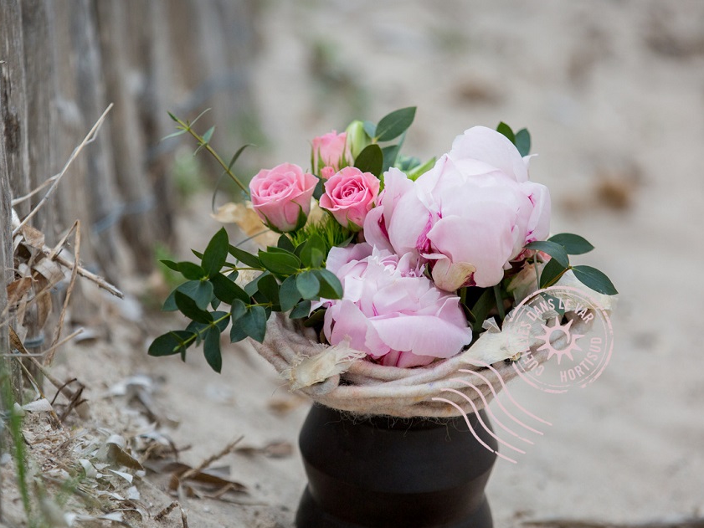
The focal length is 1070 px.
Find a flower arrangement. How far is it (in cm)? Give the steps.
Pixel: (373, 253)
Opposite edges: (170, 294), (585, 241)
Size in the image = √((585 - 170)² + (294 - 241)²) = 418 px
True size ≈ 23.5 cm
Distance = focal length · true size / size in the image = 1070 · 23.5 / 418 = 60.2 cm
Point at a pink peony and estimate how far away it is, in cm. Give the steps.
Pixel: (464, 211)
Opposite edges: (368, 240), (544, 186)
Size in the image = √((544 - 368)² + (240 - 186)²) = 184 px
True size ≈ 10.1 cm
Distance = focal length · true size / size in the image = 1070 · 10.1 / 184 = 58.7 cm
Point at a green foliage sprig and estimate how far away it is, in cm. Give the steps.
Pixel: (249, 301)
Opposite edges: (149, 346), (331, 245)
Size in the image = √((331 - 149)² + (346 - 245)²) = 208 px
True size ≈ 11.9 cm
Distance = focal length · true size / size in the image = 1070 · 11.9 / 208 = 61.2 cm
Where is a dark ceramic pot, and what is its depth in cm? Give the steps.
Pixel: (396, 492)
Opposite edges: (300, 454), (490, 523)
Size in the image = √((490 - 300)² + (523 - 454)²) = 202 px
True size ≈ 12.4 cm
Distance = focal length · true size / size in the image = 1070 · 12.4 / 202 = 65.7 cm
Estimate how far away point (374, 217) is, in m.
0.61
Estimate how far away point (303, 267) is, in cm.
59.1
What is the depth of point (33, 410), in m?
0.65
